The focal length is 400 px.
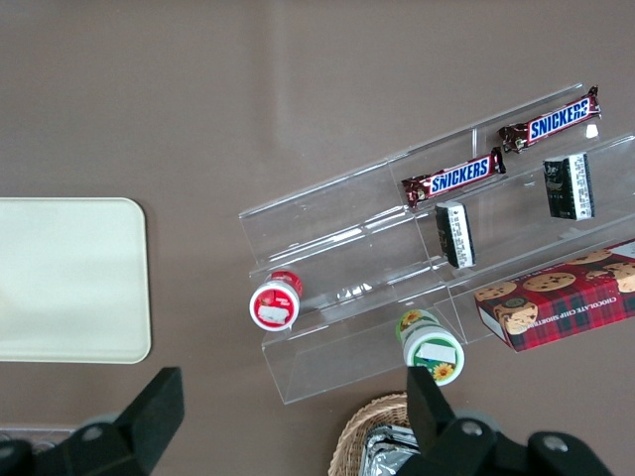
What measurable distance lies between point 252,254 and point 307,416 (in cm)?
26.9

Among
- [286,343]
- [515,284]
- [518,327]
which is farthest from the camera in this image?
[286,343]

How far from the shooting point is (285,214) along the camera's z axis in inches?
22.61

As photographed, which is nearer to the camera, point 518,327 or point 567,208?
point 518,327

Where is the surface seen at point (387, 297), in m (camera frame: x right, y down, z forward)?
(0.093, 0.092, 0.572)

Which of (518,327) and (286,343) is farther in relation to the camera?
(286,343)

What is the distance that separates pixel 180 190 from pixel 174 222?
0.048 metres

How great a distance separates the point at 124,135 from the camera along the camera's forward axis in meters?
0.575

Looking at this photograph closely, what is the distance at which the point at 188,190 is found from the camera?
1.903 ft

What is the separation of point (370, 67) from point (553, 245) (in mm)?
348

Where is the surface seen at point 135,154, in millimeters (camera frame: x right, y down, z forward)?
(-275, -118, 577)

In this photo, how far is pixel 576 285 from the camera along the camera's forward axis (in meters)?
0.373

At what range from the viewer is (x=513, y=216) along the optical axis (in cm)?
56.6

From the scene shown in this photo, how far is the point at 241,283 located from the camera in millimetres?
594

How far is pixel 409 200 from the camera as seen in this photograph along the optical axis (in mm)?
504

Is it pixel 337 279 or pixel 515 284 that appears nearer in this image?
pixel 515 284

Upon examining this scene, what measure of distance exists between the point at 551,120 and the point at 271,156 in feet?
1.194

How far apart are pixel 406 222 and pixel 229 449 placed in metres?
0.454

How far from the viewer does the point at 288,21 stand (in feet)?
1.790

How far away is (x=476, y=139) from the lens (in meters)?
0.553

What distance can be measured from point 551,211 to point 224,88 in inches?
18.07

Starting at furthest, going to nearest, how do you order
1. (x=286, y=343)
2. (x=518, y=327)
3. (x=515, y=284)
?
(x=286, y=343) → (x=515, y=284) → (x=518, y=327)

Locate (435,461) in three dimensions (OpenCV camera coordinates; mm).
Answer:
(25, 51, 89)
